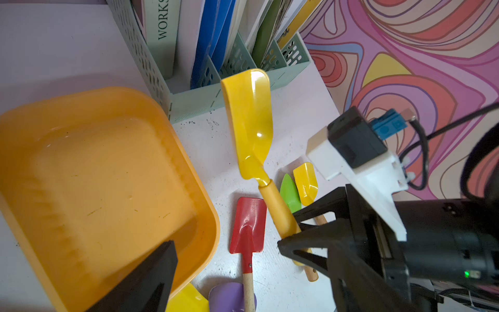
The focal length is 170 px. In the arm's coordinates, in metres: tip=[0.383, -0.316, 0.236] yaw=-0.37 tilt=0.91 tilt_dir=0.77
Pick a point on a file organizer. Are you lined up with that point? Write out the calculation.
File organizer: at (194, 103)
Going straight down, the gripper lands at: (185, 229)
Gap right in the image ≈ -0.016 m (measured in the arm's xy plane; from this camera angle, the point appears right of the landing spot)
Gap up in the image ≈ 0.177 m
Image right, in the arm's axes = (cos(yaw), sin(yaw)) = (cos(-0.37), sin(-0.37)) = (0.932, -0.362)
Image up, in the arm's axes = (-sin(yaw), cos(yaw)) = (0.362, 0.932)
Move = gap right × image right + gap up × image up = -0.016 × (0.932, -0.362) + 0.177 × (0.362, 0.932) = (0.049, 0.171) m
Goal = tip + move = (0.383, -0.316) + (0.049, 0.171) = (0.432, -0.145) m
Length of the move = √(0.049² + 0.171²) = 0.178 m
Lined up (within 0.02 m)? 0.178 ≥ 0.02, so no
